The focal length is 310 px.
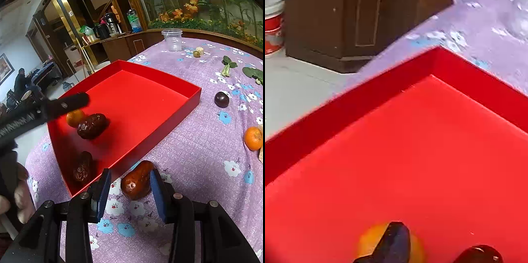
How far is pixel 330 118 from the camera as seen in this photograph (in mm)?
216

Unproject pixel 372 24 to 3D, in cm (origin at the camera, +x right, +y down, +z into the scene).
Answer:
(-14.5, -53.7, 152.4)

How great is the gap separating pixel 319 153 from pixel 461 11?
14.17 inches

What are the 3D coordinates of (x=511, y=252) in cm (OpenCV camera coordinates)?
(7.0, 7.8, 17.7)

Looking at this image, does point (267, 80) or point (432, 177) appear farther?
point (267, 80)

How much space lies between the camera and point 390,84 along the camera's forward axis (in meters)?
0.257

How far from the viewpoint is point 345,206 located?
191 mm

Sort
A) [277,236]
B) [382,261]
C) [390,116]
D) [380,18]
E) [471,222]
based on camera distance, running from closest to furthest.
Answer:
[382,261]
[277,236]
[471,222]
[390,116]
[380,18]

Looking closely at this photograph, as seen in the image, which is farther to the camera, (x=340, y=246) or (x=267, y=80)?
(x=267, y=80)

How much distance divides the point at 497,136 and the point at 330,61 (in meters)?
1.493

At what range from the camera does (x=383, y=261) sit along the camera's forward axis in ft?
0.332

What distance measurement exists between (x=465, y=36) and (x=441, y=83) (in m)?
0.141

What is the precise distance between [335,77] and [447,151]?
4.820ft

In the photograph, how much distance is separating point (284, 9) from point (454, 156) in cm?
165.1

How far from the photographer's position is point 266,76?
159.6cm

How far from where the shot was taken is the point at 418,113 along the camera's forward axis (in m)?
0.261

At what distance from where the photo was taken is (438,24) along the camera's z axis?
423mm

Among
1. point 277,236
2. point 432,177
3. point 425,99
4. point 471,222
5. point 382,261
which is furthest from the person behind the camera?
point 425,99

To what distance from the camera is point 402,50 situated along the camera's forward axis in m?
0.359

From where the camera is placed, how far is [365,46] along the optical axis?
5.251 feet

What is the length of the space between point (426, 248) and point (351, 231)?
47 mm

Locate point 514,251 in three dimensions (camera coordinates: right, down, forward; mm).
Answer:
(73, 78, 178)
